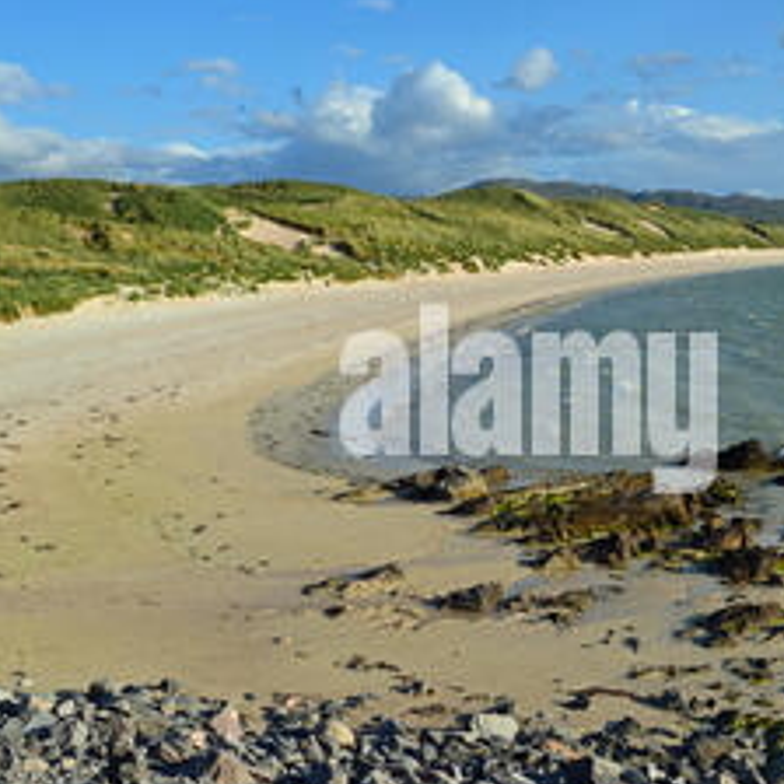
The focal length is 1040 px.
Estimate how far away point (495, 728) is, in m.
7.129
